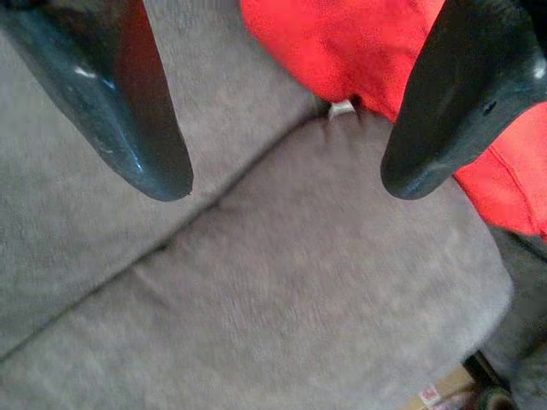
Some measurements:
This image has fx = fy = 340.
1. Can you tell me whether point (203, 178) or point (448, 145) is closer to the camera?
Point (448, 145), I think.
2. What distance is there between point (90, 182) and point (203, 178)?
I'd say 83 mm.
3. Not the pixel distance, the real one: how far is point (270, 90) from point (124, 371)?
263 mm
4. Give an estimate of the distance between point (43, 236) and point (352, 353).
Around 255 mm, point to point.
5. Is the gap between the camera and point (90, 182) smaller than 560 mm?
yes
6. Can you tell how far point (270, 90) is from the camera?
263 mm.
7. Tell me the distance between the camera and point (124, 371).
Estimated at 285 mm.
